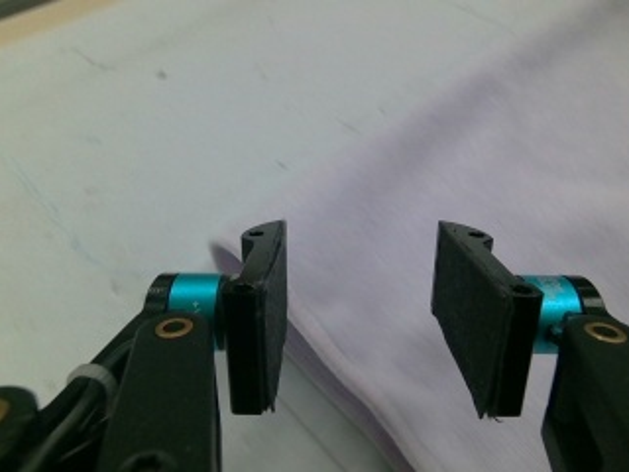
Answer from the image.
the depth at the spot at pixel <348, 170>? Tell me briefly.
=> 20.1 centimetres.
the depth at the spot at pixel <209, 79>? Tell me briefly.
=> 24.1 centimetres.
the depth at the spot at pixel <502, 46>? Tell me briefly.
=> 25.8 centimetres.
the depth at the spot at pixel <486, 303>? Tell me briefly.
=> 7.9 centimetres.
